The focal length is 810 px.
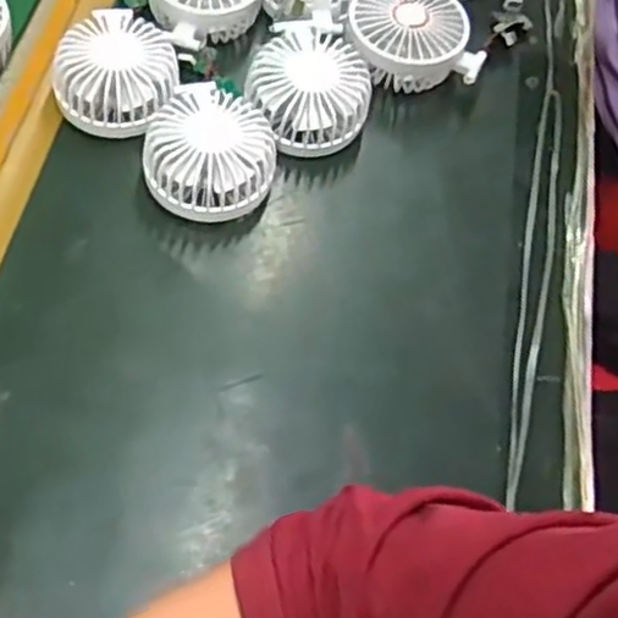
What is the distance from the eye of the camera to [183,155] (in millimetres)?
508

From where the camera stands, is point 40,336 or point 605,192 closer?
point 40,336

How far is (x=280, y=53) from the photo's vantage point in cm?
56.2

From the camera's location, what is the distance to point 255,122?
0.55 metres

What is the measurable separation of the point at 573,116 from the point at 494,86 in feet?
0.20

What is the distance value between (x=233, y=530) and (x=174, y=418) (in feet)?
0.25

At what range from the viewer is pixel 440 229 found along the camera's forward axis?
58.2 centimetres

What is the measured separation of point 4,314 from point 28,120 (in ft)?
0.47

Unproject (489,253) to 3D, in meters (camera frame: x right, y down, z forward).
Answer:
(0.120, -0.040, 0.569)

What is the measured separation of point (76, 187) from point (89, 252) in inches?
1.92

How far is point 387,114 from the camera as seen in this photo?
23.84 inches

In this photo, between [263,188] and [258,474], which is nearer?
[258,474]

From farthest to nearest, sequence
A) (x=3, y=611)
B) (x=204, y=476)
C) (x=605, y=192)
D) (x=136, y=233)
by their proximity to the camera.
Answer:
(x=605, y=192), (x=136, y=233), (x=204, y=476), (x=3, y=611)

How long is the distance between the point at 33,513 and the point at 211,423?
0.11m

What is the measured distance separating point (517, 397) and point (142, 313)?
23.6 centimetres

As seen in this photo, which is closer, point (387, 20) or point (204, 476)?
point (204, 476)

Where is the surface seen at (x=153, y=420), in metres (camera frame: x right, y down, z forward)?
(-0.095, 0.066, 0.487)

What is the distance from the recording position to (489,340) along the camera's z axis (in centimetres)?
53.5

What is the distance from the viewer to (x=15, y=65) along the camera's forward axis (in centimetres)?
57.3

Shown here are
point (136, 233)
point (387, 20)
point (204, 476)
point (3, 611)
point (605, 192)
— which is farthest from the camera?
point (605, 192)

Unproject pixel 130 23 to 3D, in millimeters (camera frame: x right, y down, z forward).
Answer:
(-128, -204, 557)

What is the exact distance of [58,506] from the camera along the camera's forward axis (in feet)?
1.50

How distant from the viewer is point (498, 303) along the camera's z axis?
54.8cm
